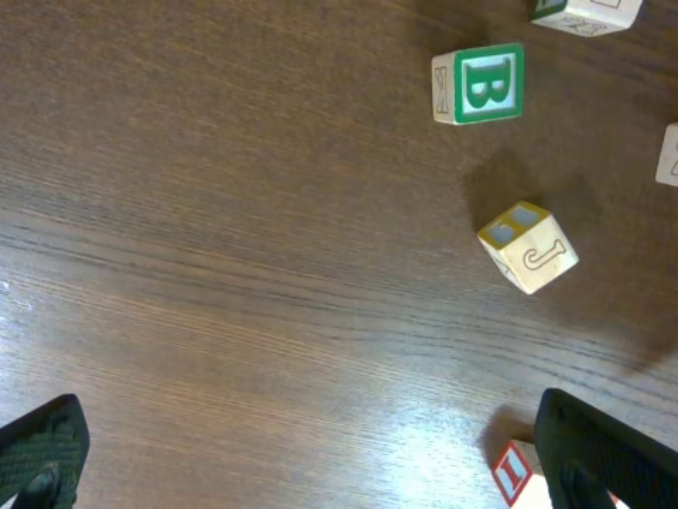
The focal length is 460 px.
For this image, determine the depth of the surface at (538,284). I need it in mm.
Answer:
230 mm from the camera.
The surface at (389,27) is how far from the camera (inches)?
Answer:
About 8.5 in.
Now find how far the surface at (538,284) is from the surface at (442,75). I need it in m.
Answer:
0.110 m
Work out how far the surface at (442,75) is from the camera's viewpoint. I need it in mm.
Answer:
The camera is 209 mm from the surface at (442,75).
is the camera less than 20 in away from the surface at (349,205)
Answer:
yep
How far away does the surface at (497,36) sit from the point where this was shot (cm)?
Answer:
22.1 cm.
